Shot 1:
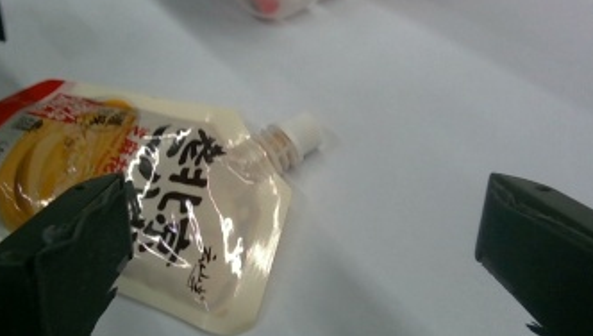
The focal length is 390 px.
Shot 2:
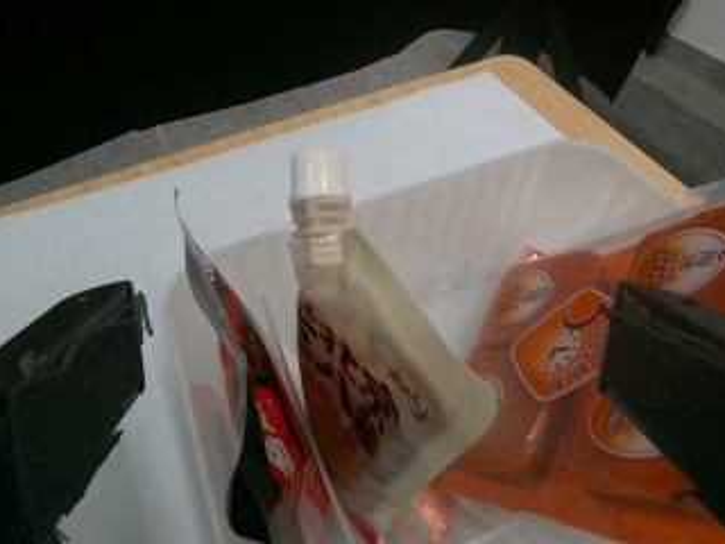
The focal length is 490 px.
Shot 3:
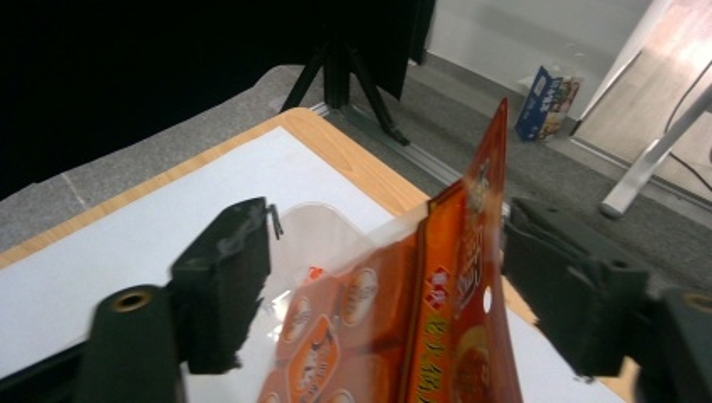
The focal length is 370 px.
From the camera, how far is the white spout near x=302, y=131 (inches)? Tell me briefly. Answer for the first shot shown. The camera is 6.6 in from the white spout near x=302, y=131.
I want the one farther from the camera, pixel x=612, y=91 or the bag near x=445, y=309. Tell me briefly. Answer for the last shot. It would be pixel x=612, y=91.
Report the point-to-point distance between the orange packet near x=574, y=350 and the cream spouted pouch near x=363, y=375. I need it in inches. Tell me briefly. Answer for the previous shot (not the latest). 4.3 in or so.
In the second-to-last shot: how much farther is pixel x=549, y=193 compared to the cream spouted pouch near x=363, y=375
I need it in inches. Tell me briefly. by 5.5 in
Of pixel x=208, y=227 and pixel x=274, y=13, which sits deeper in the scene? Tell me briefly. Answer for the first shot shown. Probably pixel x=274, y=13.
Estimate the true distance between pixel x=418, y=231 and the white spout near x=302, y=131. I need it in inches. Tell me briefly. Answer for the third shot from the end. They're about 2.5 in apart.
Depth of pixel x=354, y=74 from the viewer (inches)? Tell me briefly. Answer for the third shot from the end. The camera is 8.2 in from pixel x=354, y=74.
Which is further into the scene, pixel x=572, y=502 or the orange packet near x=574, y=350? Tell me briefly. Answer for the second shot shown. The more distant is the orange packet near x=574, y=350.
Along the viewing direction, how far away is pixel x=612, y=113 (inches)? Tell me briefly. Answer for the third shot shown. The depth is 61.6 in.
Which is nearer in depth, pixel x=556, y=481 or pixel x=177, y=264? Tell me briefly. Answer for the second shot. Pixel x=556, y=481 is the nearer one.
